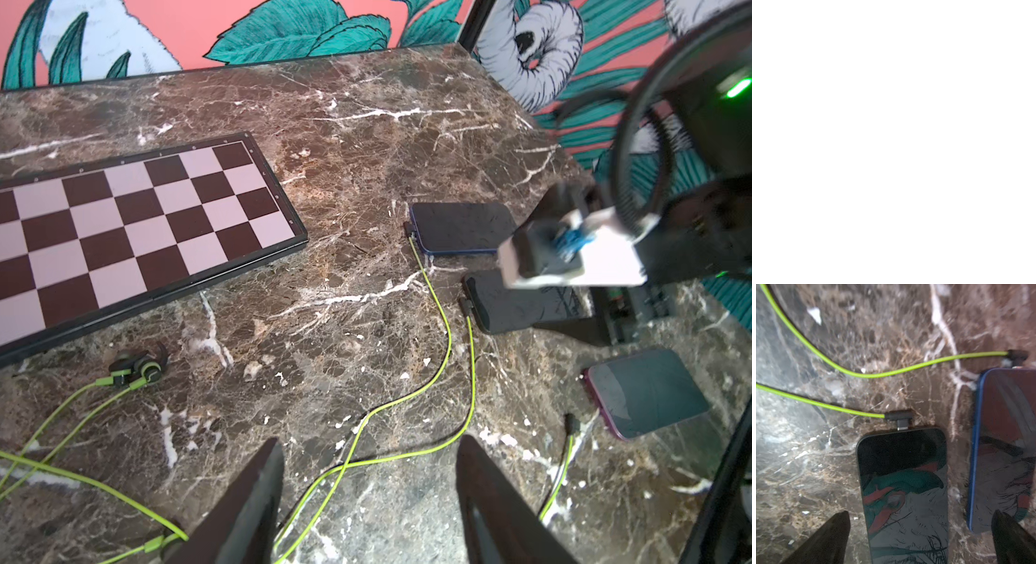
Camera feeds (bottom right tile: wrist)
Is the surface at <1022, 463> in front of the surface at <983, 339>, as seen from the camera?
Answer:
nope
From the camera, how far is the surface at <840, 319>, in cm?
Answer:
11.0
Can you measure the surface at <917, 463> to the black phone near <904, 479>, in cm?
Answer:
1.7
